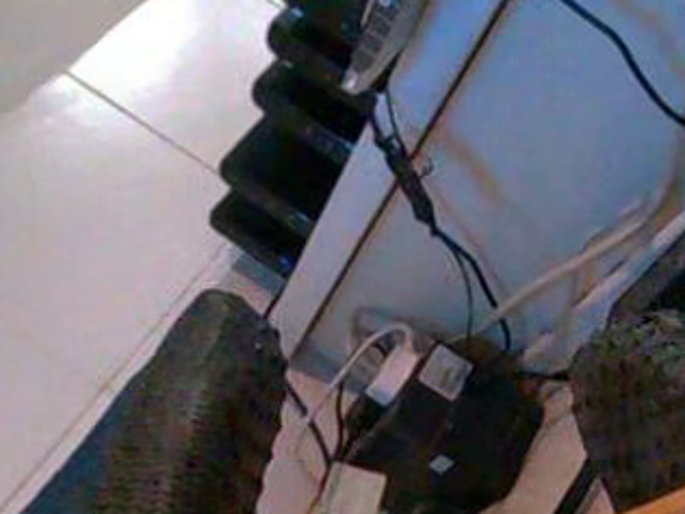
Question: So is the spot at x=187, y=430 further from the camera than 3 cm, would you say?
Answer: yes

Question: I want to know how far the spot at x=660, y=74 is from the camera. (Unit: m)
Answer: 0.446

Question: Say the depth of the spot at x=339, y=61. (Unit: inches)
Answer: 24.3

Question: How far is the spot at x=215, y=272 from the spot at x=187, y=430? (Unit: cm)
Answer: 86.0

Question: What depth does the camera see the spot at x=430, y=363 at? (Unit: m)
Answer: 0.663

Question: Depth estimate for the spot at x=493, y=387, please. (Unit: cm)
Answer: 66.1

